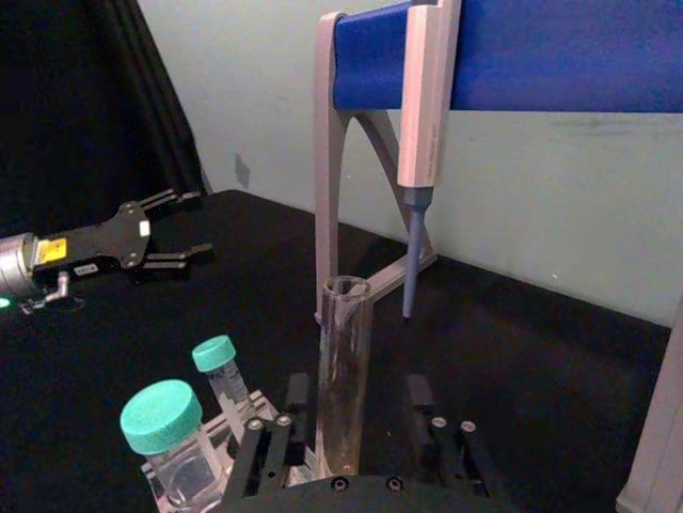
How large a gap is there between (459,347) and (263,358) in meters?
0.179

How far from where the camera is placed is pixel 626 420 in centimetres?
27.6

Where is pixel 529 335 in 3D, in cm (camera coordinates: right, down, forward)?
(16.5, 6.7, 36.1)

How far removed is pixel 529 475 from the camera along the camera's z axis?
0.258m

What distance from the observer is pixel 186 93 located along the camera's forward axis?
2.897ft

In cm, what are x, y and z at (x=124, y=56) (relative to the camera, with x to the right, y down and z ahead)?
(-44.2, -41.4, 85.8)

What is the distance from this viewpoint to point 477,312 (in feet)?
1.311

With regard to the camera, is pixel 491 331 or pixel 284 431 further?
pixel 491 331

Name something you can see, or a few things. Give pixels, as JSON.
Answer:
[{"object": "test tube", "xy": [344, 353]}]

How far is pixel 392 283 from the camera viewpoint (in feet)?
1.494

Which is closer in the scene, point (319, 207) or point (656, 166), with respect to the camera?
point (656, 166)

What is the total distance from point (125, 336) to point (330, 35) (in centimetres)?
37.8

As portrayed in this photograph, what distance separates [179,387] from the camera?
19.4cm

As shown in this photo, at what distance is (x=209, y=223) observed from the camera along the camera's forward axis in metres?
0.741

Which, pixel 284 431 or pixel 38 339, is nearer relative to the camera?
pixel 284 431

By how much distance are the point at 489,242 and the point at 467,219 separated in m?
0.033

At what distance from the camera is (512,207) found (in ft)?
1.332

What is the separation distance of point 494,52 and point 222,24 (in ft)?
1.846
